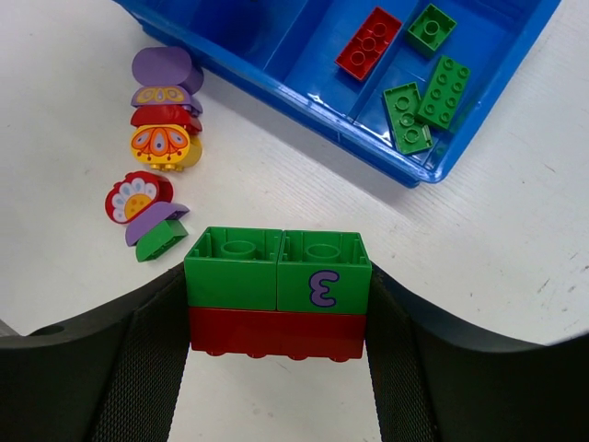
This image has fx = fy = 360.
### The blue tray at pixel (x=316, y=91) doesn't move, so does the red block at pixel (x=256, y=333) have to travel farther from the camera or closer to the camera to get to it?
farther

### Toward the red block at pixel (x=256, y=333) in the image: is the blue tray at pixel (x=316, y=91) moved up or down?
down

